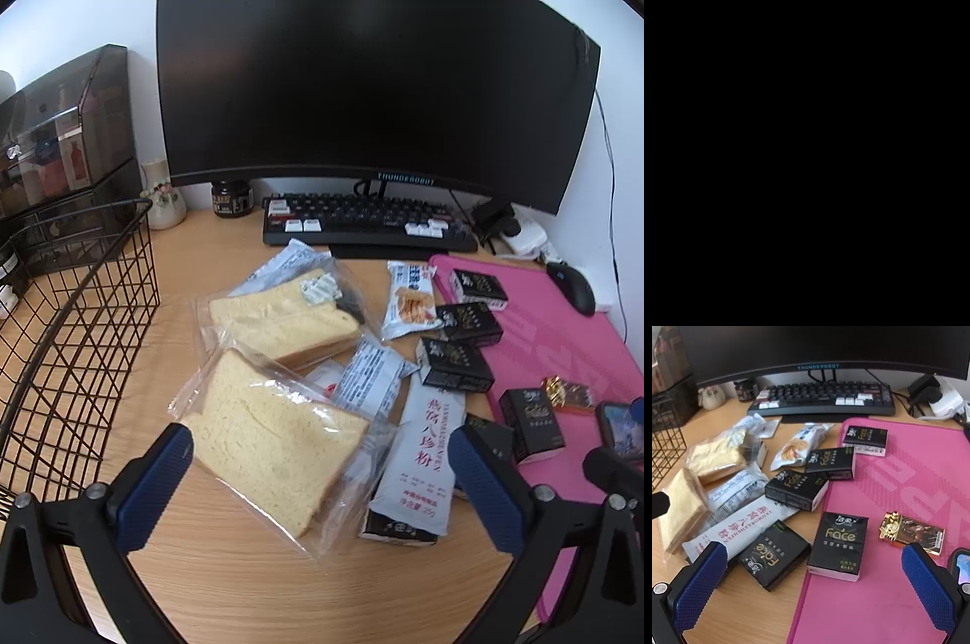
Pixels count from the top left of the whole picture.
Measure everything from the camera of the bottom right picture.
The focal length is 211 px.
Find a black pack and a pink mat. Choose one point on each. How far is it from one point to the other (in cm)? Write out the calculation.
Black pack: at (839, 543), depth ≈ 18.8 cm
Pink mat: at (934, 492), depth ≈ 23.8 cm
Offset in the image plane ≈ 13.8 cm
Depth offset = 23.8 - 18.8 = 5.0 cm
Distance = sqrt(offset in the image plane^2 + depth offset^2) = sqrt(13.8^2 + 5.0^2) = 14.7 cm
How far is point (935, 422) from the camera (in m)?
0.348
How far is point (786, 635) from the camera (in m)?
0.153
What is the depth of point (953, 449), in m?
0.288
